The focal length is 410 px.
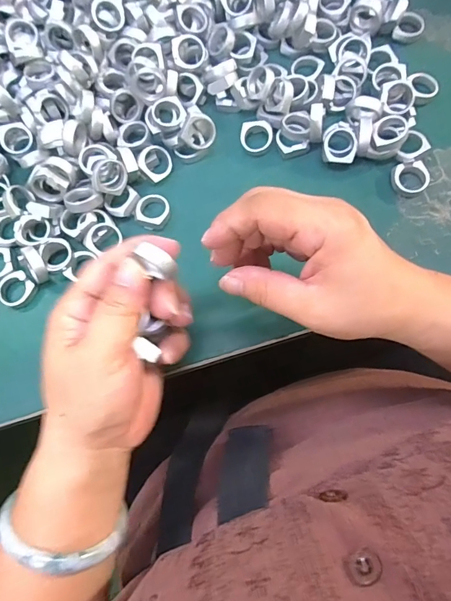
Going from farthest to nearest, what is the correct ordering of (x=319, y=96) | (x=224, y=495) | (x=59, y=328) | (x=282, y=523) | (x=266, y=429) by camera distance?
(x=319, y=96) → (x=266, y=429) → (x=224, y=495) → (x=59, y=328) → (x=282, y=523)

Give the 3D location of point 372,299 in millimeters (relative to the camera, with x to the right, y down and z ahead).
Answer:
(73, 0, 206)

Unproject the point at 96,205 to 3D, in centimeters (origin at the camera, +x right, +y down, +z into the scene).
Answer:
(-9.8, -7.2, 31.4)

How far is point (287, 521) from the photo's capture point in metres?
0.194

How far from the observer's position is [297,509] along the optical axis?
19.9 centimetres

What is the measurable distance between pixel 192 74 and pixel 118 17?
0.243 feet

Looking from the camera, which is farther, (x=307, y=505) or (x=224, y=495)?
(x=224, y=495)

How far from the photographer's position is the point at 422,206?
1.025 ft

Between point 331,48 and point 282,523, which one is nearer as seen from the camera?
point 282,523

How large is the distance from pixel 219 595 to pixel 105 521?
96mm

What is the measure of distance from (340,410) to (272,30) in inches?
12.29

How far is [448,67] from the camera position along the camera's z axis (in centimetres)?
33.5

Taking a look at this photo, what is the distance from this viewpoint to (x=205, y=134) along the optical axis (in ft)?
1.072

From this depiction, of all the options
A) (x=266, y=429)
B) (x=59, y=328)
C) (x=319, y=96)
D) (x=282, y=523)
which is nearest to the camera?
(x=282, y=523)

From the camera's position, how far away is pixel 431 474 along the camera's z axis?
18.6cm

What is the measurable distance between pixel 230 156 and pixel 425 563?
291 millimetres

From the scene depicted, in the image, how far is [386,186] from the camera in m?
0.316

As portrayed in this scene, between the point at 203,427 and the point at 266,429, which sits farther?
the point at 203,427

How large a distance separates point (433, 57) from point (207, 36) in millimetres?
188

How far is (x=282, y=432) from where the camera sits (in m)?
0.312

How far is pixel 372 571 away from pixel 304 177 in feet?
0.852

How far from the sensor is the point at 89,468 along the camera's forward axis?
0.694 feet

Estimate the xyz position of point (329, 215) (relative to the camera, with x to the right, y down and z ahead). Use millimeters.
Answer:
(50, -40, 197)
